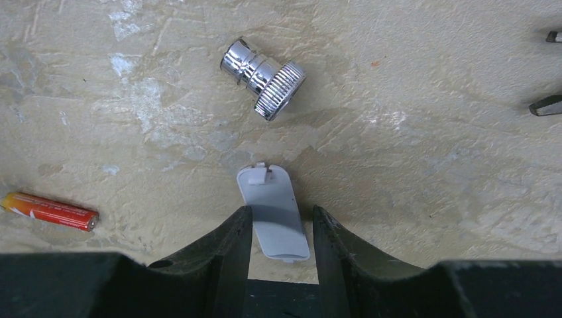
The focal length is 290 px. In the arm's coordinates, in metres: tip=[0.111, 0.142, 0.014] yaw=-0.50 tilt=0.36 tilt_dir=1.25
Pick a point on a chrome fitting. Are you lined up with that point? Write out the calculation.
Chrome fitting: pixel (272, 81)
Spot straight below the gripper: (282, 213)
Error right in the picture ≈ -0.002 m
Error up in the picture ≈ 0.071 m
Picture right, in the arm's axes = (cos(yaw), sin(yaw)) = (cos(-0.50), sin(-0.50)) = (0.878, -0.479)
Picture up, in the arm's axes = (-sin(yaw), cos(yaw)) = (0.479, 0.878)
Move = error right × picture right + error up × picture up = -0.002 × (0.878, -0.479) + 0.071 × (0.479, 0.878) = (0.032, 0.063) m
New position = tip + move = (0.111, 0.142) + (0.032, 0.063) = (0.143, 0.205) m
Distance to move = √(0.032² + 0.063²) = 0.071 m
Lined up (within 0.02 m)? 0.071 ≥ 0.02, so no
